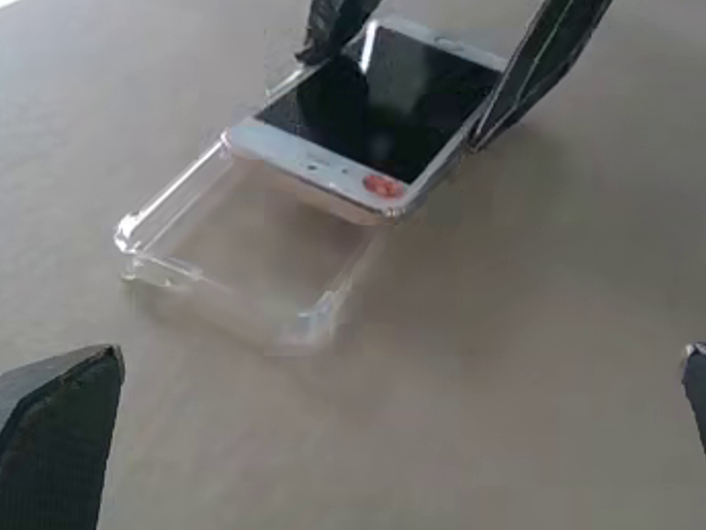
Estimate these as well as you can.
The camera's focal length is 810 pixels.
Query: Tell me the distance from the viewpoint to the case at x=238, y=254. Tell me briefly.
Result: 21.4 centimetres from the camera.
Query: Estimate how far from the lens the spot at x=490, y=518 is. Tell me briefly.
Result: Somewhere near 16.5 centimetres.
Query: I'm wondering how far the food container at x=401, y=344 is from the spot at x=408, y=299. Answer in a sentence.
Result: No food container in view, so I can't say.
